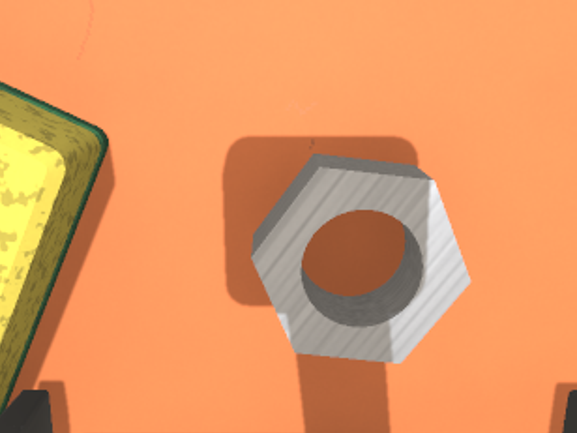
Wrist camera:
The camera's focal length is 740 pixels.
Prompt: How far off is the nut at pixel column 383, row 308 from whoever took this picture (inches)?
Response: 5.2

Prompt: What depth would a depth sensor at the camera report for the surface at column 201, row 74 (inches)?
Response: 5.2

Prompt: What depth does the camera see the surface at column 296, row 111 at (inches)?
Response: 5.3

